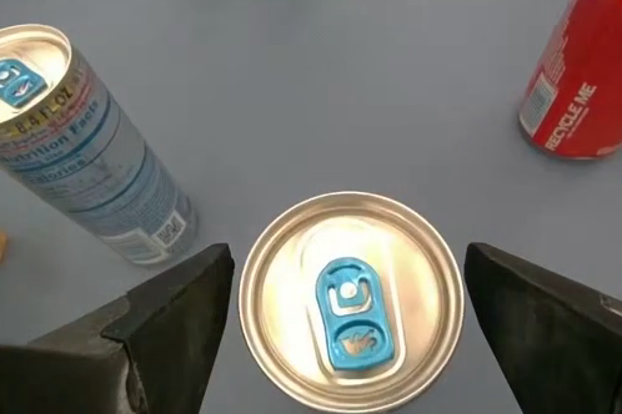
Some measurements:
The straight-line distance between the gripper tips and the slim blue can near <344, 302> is 1.8 centimeters.
